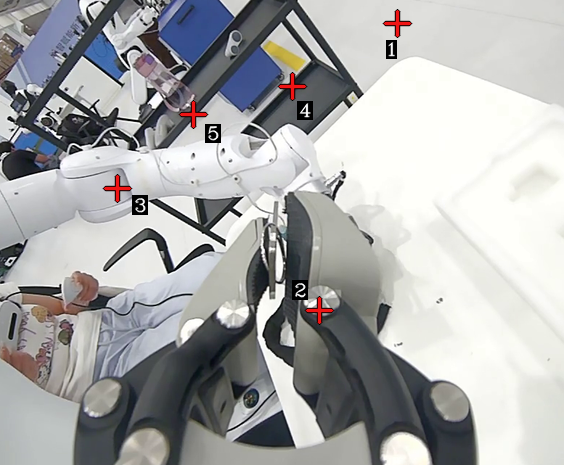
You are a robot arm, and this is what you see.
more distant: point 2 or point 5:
Point 5
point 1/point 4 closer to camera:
Point 4
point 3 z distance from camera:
53.5 cm
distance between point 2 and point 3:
52.6 cm
